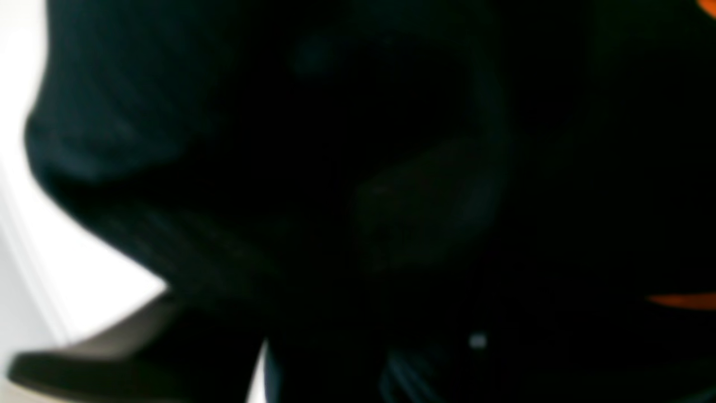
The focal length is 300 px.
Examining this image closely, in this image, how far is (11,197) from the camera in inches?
9.77
